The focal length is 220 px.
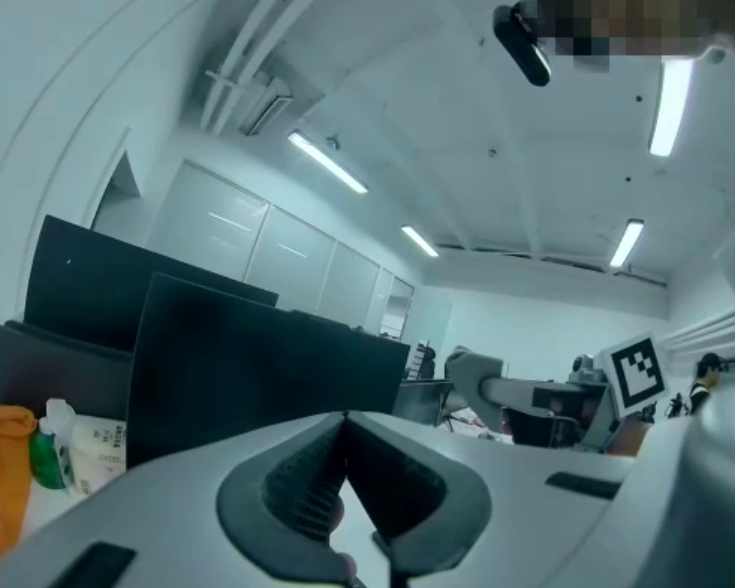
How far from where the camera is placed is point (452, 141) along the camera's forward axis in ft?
8.22

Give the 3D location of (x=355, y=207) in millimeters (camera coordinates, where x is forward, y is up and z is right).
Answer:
(3775, 1498, -189)

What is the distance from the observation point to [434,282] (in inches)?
209.18

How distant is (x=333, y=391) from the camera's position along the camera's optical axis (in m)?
0.41

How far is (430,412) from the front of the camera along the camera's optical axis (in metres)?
1.19

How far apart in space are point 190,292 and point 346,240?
357.2 centimetres

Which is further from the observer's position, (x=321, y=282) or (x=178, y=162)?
(x=321, y=282)

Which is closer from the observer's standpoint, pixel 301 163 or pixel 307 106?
pixel 307 106

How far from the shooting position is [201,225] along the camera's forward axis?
2115 millimetres

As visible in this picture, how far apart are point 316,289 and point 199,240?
5.771 ft

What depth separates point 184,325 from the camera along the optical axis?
0.802 feet

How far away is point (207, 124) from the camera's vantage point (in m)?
1.87

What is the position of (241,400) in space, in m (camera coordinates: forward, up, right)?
(0.294, -0.163, -0.190)

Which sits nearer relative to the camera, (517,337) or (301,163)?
(301,163)

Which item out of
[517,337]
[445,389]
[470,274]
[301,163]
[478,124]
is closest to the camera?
[445,389]

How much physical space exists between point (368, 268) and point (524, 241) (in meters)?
3.23

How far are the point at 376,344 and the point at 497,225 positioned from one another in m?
4.51

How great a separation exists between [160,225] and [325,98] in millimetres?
2326

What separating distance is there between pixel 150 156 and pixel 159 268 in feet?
7.08

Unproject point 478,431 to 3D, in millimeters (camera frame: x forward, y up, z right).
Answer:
(1217, -843, 707)

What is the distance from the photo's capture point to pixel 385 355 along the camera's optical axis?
499mm

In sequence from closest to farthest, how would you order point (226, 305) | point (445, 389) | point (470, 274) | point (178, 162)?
point (226, 305), point (445, 389), point (178, 162), point (470, 274)

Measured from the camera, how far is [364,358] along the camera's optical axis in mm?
458
